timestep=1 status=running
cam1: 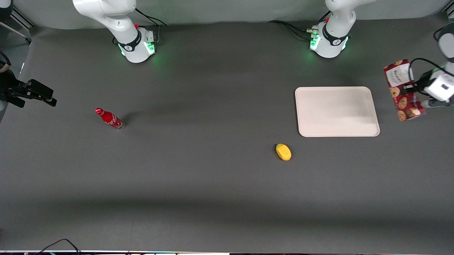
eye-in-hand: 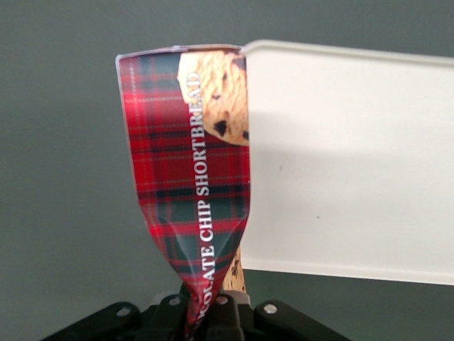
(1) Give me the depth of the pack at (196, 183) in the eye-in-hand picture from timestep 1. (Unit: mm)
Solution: 102 mm
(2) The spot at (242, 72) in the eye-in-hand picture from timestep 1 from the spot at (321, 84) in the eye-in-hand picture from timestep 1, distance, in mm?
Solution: 250 mm
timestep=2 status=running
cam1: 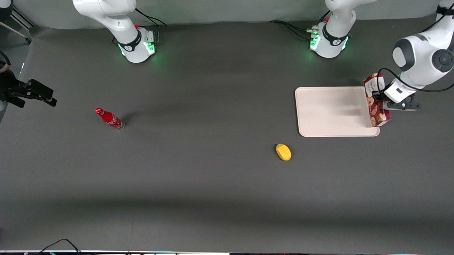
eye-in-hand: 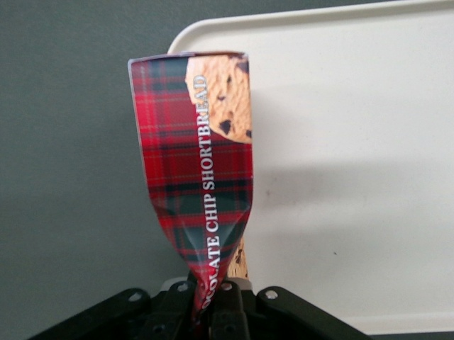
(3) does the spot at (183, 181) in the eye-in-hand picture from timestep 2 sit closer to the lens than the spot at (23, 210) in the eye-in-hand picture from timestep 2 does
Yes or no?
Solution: Yes
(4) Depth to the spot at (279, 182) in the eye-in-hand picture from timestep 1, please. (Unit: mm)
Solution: 357 mm
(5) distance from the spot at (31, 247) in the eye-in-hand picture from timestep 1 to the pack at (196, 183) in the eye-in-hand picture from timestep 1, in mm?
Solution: 397 mm
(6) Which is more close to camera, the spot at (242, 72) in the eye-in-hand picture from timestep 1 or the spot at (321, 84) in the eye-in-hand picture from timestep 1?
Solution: The spot at (242, 72) in the eye-in-hand picture from timestep 1
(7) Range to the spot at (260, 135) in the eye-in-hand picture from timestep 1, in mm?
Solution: 338 mm
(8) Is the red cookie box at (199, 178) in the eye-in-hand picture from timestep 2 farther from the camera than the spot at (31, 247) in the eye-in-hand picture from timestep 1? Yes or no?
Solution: No
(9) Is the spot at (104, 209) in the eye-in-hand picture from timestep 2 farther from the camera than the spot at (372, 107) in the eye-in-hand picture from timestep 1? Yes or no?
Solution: No
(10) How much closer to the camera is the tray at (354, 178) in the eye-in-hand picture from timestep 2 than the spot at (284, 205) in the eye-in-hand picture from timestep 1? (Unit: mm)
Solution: 144 mm
